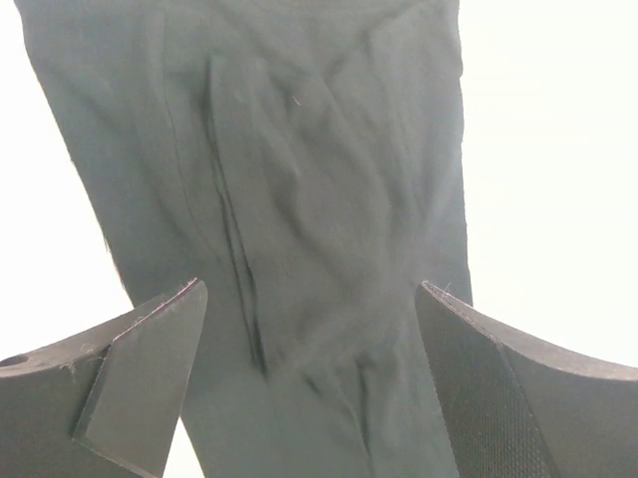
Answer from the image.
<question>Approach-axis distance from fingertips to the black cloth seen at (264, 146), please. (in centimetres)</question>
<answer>9.8</answer>
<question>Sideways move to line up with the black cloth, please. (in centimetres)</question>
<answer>left 2.5</answer>
